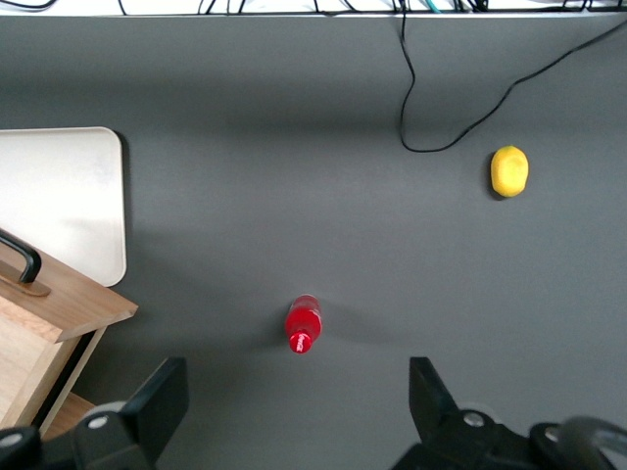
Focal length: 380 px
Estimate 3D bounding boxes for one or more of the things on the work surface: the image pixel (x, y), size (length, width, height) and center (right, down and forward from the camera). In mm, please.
1. red bottle: [303, 322]; [49, 40, 188]; [-14, 121, 552] mm
2. yellow lemon: [509, 169]; [77, 51, 44]; [321, -105, 619] mm

